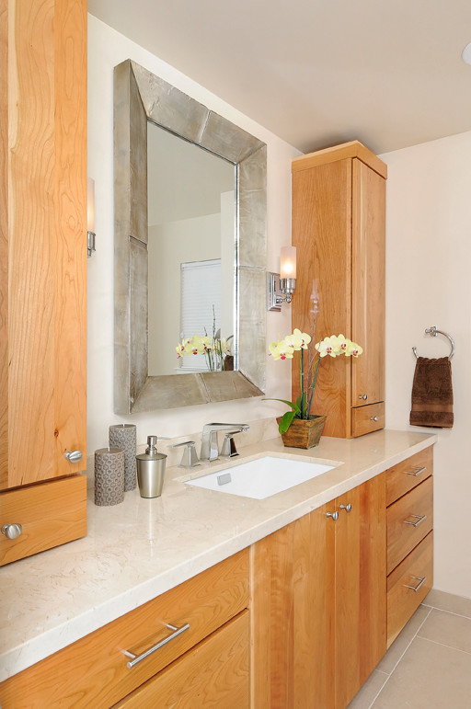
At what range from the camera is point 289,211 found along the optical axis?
8.10ft

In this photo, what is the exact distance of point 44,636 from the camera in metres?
0.71

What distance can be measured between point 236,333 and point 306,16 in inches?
45.7

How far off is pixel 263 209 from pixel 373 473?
4.08 feet

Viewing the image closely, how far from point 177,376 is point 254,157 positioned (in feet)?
3.56

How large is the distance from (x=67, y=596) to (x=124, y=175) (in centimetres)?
125

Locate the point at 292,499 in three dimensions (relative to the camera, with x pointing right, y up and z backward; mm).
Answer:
(159, -409, -1333)

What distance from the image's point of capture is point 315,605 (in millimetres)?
1407

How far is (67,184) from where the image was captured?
103 centimetres

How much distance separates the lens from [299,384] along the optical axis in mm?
2453

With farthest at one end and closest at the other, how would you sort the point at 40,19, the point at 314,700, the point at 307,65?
the point at 307,65
the point at 314,700
the point at 40,19

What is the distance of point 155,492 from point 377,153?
7.23 ft

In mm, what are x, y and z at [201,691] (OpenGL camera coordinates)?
(-71, -715, -1003)

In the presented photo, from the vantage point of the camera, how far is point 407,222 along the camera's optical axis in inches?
99.4

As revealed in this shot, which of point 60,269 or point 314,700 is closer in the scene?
point 60,269

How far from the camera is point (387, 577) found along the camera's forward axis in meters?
1.91

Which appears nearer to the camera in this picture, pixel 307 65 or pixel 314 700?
pixel 314 700

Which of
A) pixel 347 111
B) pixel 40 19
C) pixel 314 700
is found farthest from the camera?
pixel 347 111

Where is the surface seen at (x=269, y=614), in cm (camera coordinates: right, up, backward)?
(9, -66, -121)

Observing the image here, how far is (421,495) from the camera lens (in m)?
2.25

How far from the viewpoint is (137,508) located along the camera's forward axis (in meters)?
1.27

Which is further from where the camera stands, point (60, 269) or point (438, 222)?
point (438, 222)

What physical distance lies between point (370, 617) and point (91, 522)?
119 centimetres
